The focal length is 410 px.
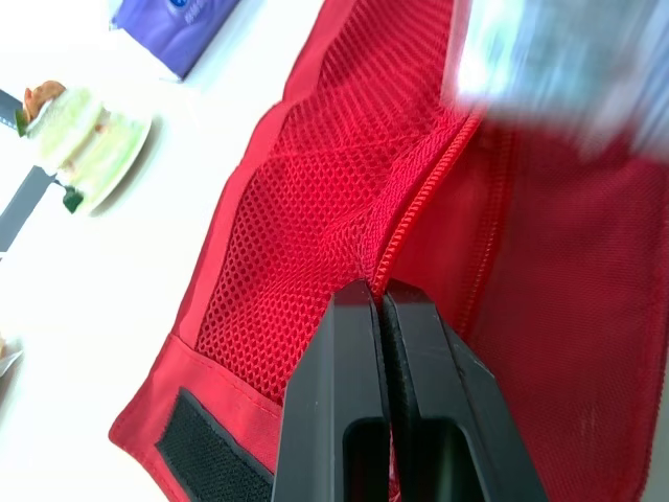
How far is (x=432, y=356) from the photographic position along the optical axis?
6.5cm

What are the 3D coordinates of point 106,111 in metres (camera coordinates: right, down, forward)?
(-0.198, -0.119, 0.352)

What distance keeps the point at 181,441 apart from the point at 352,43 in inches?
6.02

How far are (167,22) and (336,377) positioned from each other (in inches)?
17.11

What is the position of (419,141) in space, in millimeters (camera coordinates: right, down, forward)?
(24, -31, 118)

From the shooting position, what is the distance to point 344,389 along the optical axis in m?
0.060

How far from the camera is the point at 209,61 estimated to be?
381 millimetres

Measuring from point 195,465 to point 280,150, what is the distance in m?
0.111

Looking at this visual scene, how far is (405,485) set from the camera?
2.41 inches

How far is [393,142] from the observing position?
0.418ft

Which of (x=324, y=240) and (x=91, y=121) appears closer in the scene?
(x=324, y=240)

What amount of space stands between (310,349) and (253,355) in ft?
0.205

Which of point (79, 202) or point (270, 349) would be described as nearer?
point (270, 349)

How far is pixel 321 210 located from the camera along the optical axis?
136 millimetres

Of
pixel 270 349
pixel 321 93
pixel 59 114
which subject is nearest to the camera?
pixel 270 349

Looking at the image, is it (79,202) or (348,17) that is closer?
(348,17)

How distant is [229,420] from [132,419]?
0.052 metres

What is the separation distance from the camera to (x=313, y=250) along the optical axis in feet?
0.436

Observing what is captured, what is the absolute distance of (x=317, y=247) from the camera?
13.2 cm

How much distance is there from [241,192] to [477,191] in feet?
0.288

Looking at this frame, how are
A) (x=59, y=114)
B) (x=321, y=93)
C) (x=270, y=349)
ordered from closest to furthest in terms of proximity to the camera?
(x=270, y=349) < (x=321, y=93) < (x=59, y=114)

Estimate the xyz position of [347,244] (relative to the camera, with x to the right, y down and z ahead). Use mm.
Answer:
(3, -2, 119)

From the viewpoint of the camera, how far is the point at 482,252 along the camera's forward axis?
0.110 meters
